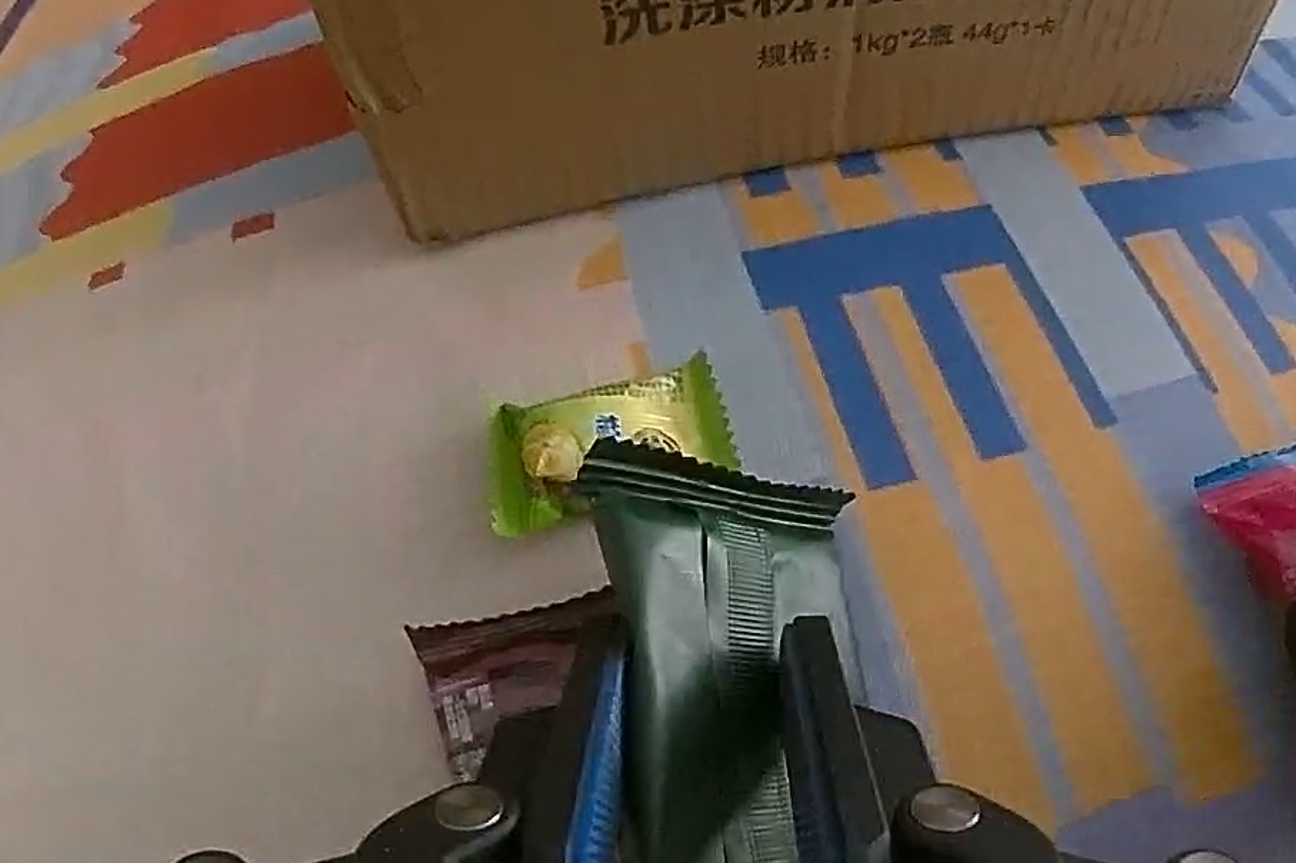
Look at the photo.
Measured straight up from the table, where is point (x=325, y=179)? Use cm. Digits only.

0.0

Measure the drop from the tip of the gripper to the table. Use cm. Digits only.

1.5

